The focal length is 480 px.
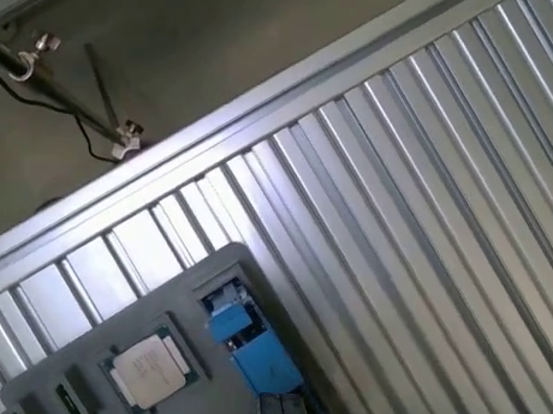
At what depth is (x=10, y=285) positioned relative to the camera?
1.072 ft

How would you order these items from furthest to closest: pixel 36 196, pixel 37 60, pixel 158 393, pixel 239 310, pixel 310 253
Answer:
pixel 36 196 > pixel 37 60 > pixel 310 253 > pixel 158 393 > pixel 239 310

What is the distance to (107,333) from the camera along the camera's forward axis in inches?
12.82

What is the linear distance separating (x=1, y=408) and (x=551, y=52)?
1.609 feet

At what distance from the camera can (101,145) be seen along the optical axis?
1.17 metres

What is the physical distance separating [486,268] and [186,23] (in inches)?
42.36

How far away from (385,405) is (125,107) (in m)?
1.04

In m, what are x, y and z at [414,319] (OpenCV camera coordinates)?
(0.101, 0.084, 0.355)

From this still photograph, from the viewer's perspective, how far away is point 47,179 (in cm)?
115.8

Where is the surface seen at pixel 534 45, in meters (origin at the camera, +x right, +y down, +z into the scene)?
(0.197, -0.124, 0.379)

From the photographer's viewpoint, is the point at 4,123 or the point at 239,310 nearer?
the point at 239,310

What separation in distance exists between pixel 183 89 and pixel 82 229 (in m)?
0.93

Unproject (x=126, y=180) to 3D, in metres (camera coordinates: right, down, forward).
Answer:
(-0.110, -0.019, 0.341)

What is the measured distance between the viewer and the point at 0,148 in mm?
1152

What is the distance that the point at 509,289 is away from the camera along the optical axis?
364 millimetres

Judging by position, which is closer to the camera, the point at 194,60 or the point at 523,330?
the point at 523,330

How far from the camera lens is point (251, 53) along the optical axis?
123.1cm

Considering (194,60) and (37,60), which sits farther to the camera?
(194,60)

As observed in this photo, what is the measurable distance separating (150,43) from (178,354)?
1.06 metres

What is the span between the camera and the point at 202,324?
0.33 metres

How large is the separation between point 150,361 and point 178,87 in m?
1.00

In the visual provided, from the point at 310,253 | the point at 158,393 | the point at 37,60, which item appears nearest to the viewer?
the point at 158,393

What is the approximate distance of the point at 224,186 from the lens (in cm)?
34.8
